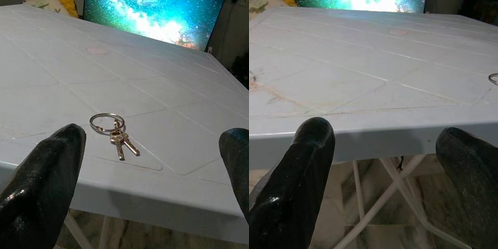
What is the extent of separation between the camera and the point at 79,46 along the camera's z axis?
0.530m

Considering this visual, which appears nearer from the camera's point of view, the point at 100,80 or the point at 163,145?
the point at 163,145

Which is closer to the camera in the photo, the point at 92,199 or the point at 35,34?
the point at 92,199

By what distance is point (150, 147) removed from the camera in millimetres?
249

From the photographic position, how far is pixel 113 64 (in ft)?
1.529

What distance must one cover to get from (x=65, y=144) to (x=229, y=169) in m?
0.072

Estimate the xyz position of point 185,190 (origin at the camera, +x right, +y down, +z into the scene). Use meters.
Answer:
(0.060, 0.066, 0.206)

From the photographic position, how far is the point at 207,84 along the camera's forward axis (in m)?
0.507

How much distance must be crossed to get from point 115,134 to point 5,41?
1.204ft

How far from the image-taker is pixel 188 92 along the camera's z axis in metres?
0.428

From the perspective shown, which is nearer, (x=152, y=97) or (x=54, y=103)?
(x=54, y=103)

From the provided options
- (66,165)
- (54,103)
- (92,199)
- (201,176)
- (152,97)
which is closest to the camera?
(66,165)

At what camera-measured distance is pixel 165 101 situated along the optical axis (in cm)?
36.4

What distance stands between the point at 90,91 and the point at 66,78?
5.5 centimetres

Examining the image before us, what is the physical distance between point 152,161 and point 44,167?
17.6 centimetres

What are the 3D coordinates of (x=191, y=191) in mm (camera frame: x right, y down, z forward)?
(67, 66, 206)

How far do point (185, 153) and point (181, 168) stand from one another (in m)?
0.030

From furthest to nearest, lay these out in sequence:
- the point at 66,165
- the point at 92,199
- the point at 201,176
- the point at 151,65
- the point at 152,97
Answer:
1. the point at 151,65
2. the point at 152,97
3. the point at 201,176
4. the point at 92,199
5. the point at 66,165

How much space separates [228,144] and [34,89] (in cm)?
28.3

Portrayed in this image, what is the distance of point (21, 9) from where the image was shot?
769 millimetres

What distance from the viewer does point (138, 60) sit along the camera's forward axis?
1.772ft

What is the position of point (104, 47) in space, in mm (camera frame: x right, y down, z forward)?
(-54, -210, 577)

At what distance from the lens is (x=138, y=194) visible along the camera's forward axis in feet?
0.638
